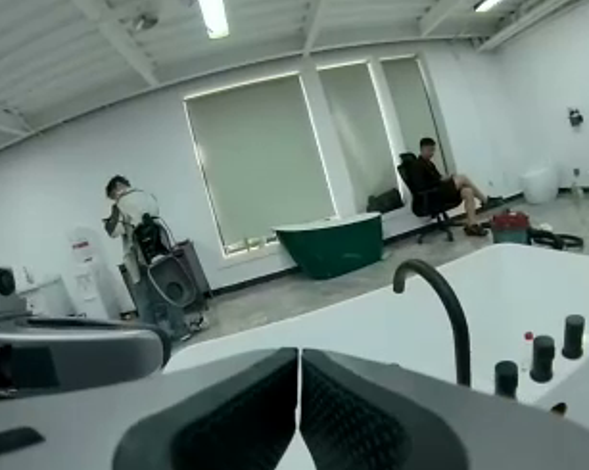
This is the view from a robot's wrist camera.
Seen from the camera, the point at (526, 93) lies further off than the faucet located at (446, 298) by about 3.00 m.
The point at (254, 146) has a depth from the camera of 3.61 m.
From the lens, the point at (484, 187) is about 4.00 m away.
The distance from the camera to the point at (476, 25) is 3.38 m.
